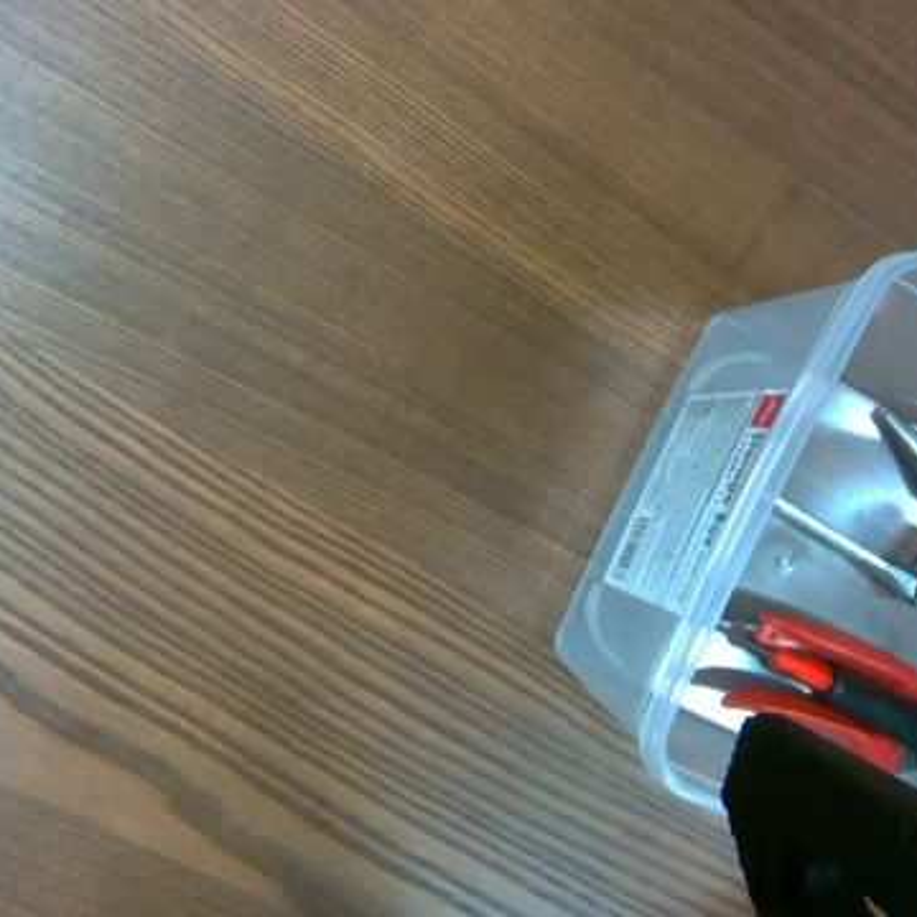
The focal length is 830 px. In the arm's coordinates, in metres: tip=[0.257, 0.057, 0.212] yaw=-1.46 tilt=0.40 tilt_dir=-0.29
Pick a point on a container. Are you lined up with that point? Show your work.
Container: pixel (913, 340)
Going straight down, the gripper lands at: (245, 498)
Offset right in the image: about 0.233 m
Offset up in the image: about 0.062 m
Image right, in the arm's axes = (cos(yaw), sin(yaw)) = (cos(-1.46), sin(-1.46)) = (0.111, -0.994)
Image up, in the arm's axes = (-sin(yaw), cos(yaw)) = (0.994, 0.111)
Move = offset right * image right + offset up * image up = 0.233 * (0.111, -0.994) + 0.062 * (0.994, 0.111) = (0.087, -0.225) m
Goal = tip + move = (0.257, 0.057) + (0.087, -0.225) = (0.344, -0.168) m
Distance to move = sqrt(0.087^2 + (-0.225)^2) = 0.241 m
Lined up (within 0.02 m)? 0.241 >= 0.02, so no
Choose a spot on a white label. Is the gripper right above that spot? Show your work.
White label: pixel (719, 431)
Going straight down, the gripper lands at: (245, 498)
Offset right in the image: about 0.161 m
Offset up in the image: about 0.028 m
Image right, in the arm's axes = (cos(yaw), sin(yaw)) = (cos(-1.46), sin(-1.46)) = (0.111, -0.994)
Image up, in the arm's axes = (-sin(yaw), cos(yaw)) = (0.994, 0.111)
Move = offset right * image right + offset up * image up = 0.161 * (0.111, -0.994) + 0.028 * (0.994, 0.111) = (0.046, -0.157) m
Goal = tip + move = (0.257, 0.057) + (0.046, -0.157) = (0.303, -0.100) m
Distance to move = sqrt(0.046^2 + (-0.157)^2) = 0.164 m
Lined up (within 0.02 m)? 0.164 >= 0.02, so no
